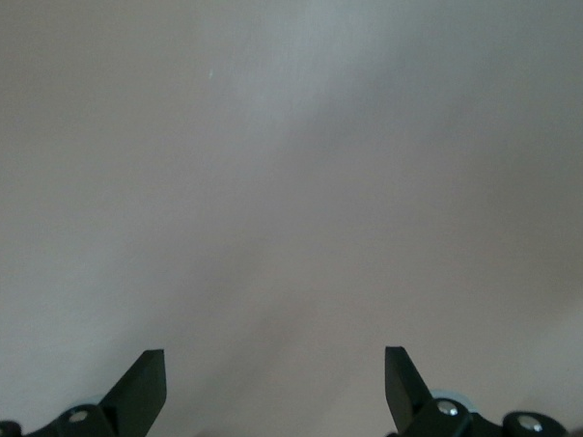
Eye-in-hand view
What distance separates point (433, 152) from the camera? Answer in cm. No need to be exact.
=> About 39 centimeters.
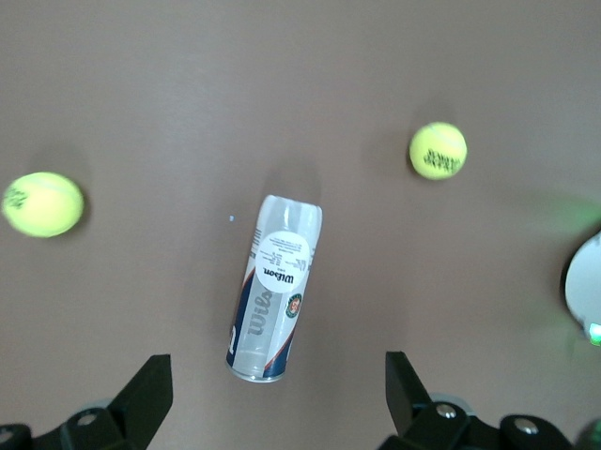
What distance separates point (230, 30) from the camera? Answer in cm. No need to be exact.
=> About 43 centimeters.
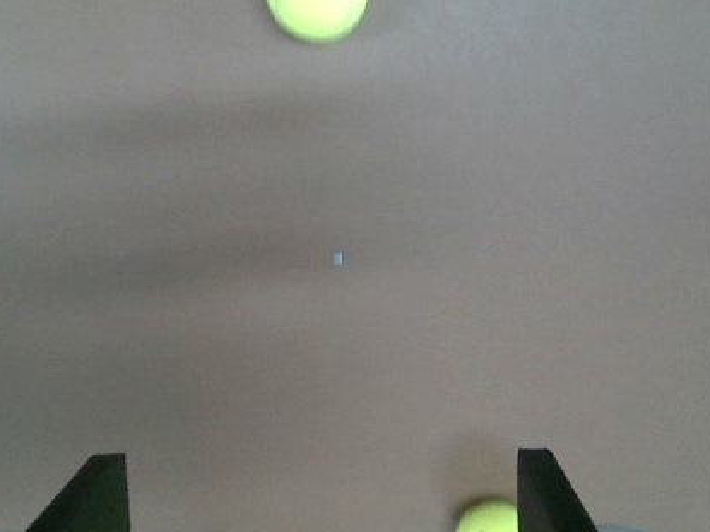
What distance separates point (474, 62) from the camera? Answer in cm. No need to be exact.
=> About 47 centimeters.
